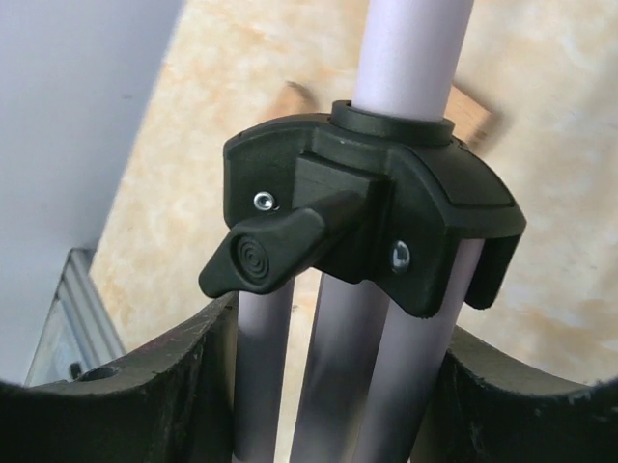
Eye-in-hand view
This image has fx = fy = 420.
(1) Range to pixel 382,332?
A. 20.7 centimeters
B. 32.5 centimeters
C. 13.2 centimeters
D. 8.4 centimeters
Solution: D
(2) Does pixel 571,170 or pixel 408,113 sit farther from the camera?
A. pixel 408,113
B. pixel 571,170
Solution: B
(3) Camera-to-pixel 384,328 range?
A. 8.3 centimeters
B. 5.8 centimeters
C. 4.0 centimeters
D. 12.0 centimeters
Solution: A
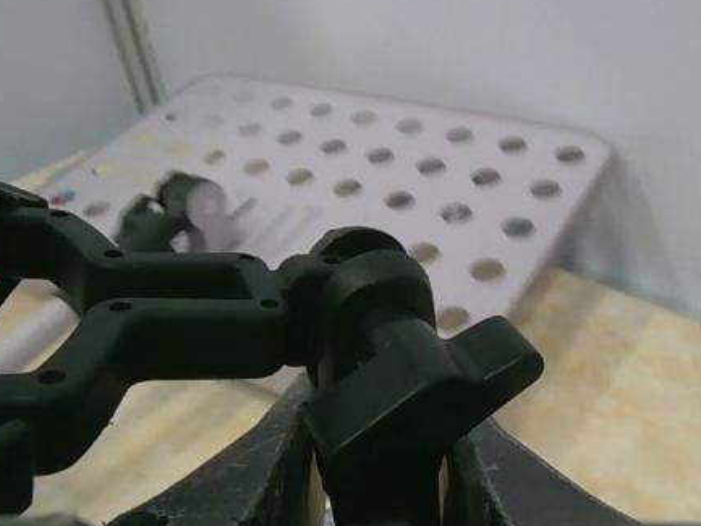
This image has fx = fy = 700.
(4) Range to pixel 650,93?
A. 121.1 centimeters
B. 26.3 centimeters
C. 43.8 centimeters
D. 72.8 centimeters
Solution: C
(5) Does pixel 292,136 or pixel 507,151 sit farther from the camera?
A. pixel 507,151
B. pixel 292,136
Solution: B
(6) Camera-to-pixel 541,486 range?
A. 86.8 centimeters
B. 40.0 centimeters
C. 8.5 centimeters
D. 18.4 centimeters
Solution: C
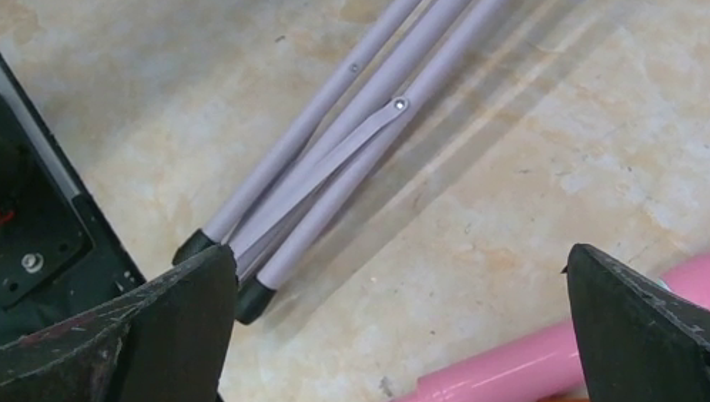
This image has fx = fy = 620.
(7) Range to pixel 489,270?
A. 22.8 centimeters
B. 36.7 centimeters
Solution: B
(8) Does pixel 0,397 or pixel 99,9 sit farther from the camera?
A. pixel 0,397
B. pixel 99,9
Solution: B
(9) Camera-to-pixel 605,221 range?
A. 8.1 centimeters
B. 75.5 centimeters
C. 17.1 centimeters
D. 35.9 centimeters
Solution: D
